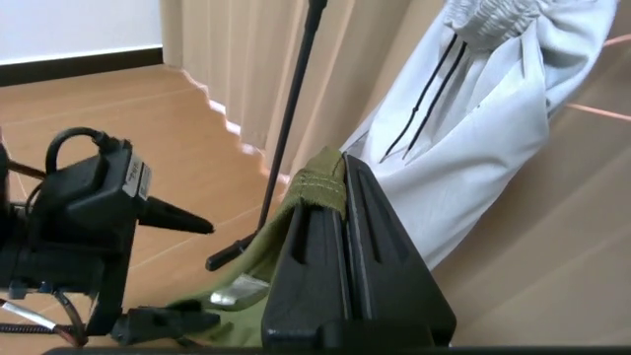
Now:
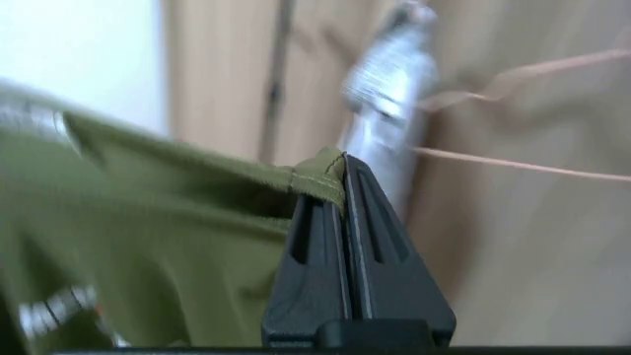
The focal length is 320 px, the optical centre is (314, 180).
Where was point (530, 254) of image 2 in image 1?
[591, 217]
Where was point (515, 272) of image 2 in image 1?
[565, 232]
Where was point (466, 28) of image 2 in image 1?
out of view
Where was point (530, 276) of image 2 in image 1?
[582, 238]
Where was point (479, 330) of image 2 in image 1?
[503, 279]
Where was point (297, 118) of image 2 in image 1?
[334, 30]
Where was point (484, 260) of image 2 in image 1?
[532, 216]
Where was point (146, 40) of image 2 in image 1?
out of view
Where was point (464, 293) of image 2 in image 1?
[498, 243]
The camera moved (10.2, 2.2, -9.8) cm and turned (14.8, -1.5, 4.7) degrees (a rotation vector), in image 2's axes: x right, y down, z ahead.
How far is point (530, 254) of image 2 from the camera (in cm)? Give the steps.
Match in image 1: (591, 217)
Lens distortion: small
Without the rotation = (591, 217) rotated by (-14.8, 1.5, -4.7) degrees = (629, 281)
Disparity in x = 629 - 530 = 99 px
Pixels from centre = 629 - 314 = 315 px
Depth = (focal length × move right - pixels from centre × move ahead) / disparity = (320 × 10.2 - 315 × (-9.8)) / 99 = (3264 - (-3087)) / 99 = 6351 / 99 = 64.2 cm
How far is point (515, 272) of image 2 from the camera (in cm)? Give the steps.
Match in image 1: (565, 232)
Lens distortion: small
Without the rotation = (565, 232) rotated by (-14.8, 1.5, -4.7) degrees = (605, 301)
Disparity in x = 605 - 515 = 90 px
Pixels from centre = 605 - 314 = 291 px
Depth = (focal length × move right - pixels from centre × move ahead) / disparity = (320 × 10.2 - 291 × (-9.8)) / 90 = (3264 - (-2851.8)) / 90 = 6115.8 / 90 = 68.0 cm
